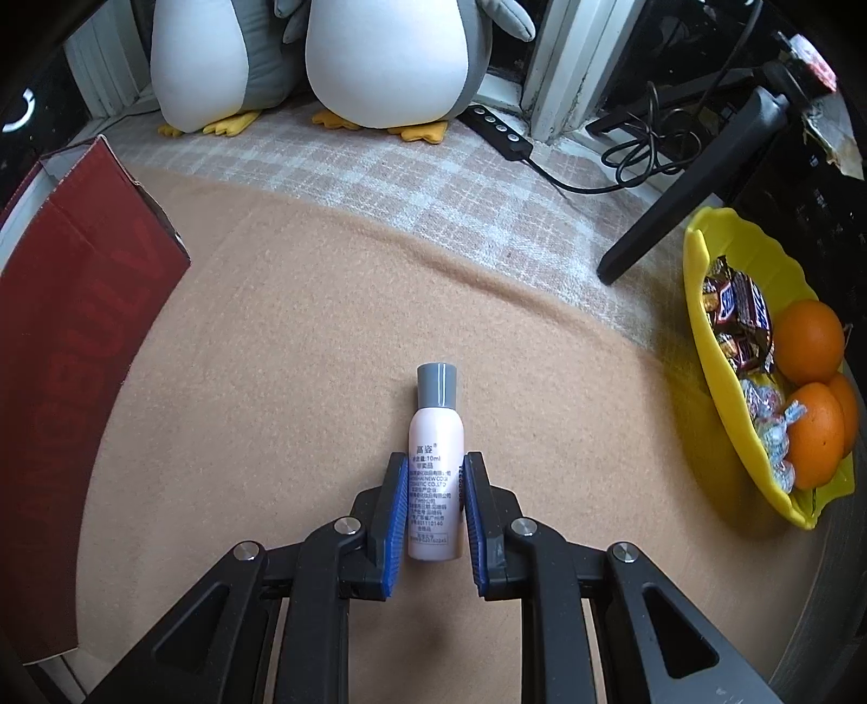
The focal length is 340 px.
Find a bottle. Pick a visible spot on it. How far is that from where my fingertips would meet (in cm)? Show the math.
Where the fingertips would meet: at (437, 468), depth ≈ 12.9 cm
Bottle: at (434, 429), depth ≈ 11.5 cm
Forward = object depth − fingertip depth = 11.5 − 12.9 = -1.4 cm
Right of the fingertips ≈ -0.1 cm
Down from the fingertips ≈ -1.8 cm
Distance = √(forward² + right² + down²) = √((-1.4)² + (-0.1)² + (-1.8)²) = 2.3 cm
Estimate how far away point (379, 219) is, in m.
0.17
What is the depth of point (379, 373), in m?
0.14
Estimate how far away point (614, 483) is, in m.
0.13
